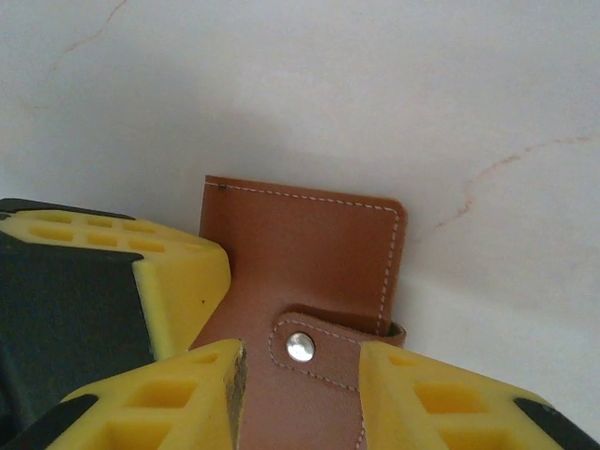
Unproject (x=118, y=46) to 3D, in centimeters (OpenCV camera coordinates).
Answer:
(-8.0, -7.9, 16.2)

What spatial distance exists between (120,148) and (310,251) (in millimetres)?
105

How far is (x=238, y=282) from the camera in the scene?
0.438ft

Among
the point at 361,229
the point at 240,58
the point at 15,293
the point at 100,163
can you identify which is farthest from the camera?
the point at 100,163

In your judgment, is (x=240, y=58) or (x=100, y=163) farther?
(x=100, y=163)

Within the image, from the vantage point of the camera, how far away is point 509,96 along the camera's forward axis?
11.7 cm

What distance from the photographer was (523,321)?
121 mm

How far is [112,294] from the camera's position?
9.1 centimetres

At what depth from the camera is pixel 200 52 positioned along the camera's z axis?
0.491ft

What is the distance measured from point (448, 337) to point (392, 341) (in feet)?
0.085

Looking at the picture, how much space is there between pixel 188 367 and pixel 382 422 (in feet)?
0.130

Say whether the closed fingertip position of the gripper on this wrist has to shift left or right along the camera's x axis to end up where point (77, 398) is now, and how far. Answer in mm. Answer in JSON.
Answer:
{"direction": "left", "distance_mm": 39}

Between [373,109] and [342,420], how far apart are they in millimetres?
108

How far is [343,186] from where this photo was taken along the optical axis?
136 mm

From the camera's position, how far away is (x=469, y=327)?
126 millimetres

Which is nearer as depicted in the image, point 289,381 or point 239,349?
point 239,349

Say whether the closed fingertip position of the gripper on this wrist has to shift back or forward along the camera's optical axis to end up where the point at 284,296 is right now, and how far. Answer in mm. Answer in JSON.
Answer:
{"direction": "forward", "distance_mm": 33}

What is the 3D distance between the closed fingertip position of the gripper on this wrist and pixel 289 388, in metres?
0.043

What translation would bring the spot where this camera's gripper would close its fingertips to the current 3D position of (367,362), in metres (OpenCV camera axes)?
(0.015, -0.002, -0.009)

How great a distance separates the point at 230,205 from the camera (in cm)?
13.2

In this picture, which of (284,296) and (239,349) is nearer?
(239,349)

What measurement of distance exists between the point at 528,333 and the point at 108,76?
0.197 m

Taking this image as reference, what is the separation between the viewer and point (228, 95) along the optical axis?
0.147m

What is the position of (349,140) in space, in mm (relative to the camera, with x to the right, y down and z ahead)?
(18, -31, 134)

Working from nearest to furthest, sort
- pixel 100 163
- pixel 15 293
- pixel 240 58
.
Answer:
pixel 15 293 < pixel 240 58 < pixel 100 163

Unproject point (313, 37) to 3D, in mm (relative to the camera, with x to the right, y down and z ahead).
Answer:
(6, -69, 135)

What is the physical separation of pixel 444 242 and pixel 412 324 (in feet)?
0.105
